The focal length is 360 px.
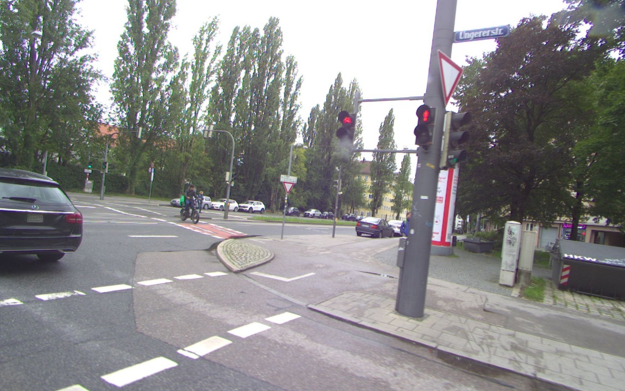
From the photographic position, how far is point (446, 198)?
1484 centimetres

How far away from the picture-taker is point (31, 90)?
1240 inches

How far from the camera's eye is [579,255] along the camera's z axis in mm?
8971

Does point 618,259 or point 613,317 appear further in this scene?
point 618,259

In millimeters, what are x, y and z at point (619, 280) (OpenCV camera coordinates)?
(7689, 2044, 8593)

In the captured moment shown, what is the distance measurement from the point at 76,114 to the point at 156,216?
24052 millimetres

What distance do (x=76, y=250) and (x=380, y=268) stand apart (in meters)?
7.10

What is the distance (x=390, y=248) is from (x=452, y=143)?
10942mm

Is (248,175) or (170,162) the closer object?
(170,162)

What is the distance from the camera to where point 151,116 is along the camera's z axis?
4118 cm

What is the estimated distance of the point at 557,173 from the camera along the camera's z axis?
17171 mm

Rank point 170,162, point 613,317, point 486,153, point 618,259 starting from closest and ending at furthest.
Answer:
point 613,317, point 618,259, point 486,153, point 170,162

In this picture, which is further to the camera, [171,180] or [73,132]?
[171,180]

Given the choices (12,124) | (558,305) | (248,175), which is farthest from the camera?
(248,175)

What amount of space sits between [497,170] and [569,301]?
1065 centimetres

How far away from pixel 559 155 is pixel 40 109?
130 feet

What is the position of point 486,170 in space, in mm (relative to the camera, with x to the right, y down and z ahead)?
(8803, -1201, 17855)

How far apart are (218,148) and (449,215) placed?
145ft

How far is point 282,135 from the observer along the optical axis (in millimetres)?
51244

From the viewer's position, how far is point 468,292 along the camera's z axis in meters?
7.73

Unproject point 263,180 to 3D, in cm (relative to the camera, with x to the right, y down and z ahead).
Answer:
(-808, -231, 5963)

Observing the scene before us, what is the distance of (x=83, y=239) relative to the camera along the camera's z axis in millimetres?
5643

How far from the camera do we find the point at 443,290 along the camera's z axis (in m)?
7.82
